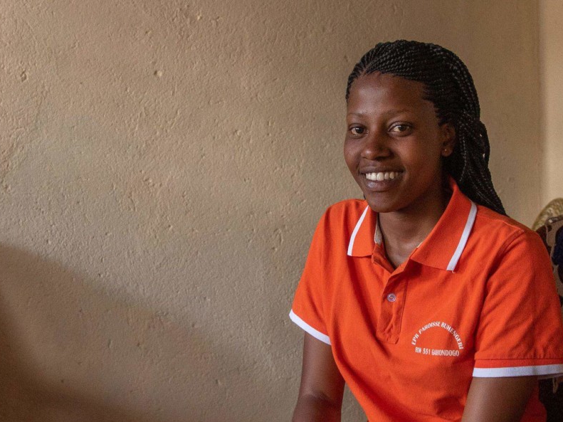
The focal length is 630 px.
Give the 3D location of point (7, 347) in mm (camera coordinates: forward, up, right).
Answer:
(1604, -345, -692)

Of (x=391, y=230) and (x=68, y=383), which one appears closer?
(x=391, y=230)

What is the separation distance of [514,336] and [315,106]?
91 centimetres

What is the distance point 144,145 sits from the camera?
1640 millimetres

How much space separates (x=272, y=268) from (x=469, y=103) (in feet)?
2.46

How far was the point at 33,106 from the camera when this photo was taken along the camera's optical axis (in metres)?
1.55

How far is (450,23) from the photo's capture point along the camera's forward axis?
6.31 ft

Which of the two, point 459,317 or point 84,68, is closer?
point 459,317

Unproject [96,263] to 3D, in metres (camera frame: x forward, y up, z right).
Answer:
(1.64, -0.14, -0.48)

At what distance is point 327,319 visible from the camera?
1.40 metres

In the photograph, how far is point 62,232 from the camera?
160cm

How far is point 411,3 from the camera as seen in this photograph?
6.11 ft

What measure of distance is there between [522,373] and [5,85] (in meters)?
1.31

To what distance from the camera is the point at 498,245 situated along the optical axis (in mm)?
1173

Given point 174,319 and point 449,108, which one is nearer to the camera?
point 449,108

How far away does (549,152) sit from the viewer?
6.82 ft

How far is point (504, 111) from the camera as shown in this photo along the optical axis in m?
2.02

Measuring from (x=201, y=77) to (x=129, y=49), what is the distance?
194mm

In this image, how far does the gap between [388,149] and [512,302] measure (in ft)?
1.21

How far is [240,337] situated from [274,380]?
0.17 meters

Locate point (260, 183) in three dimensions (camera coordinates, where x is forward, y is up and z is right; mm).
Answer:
(1746, 75, -59)
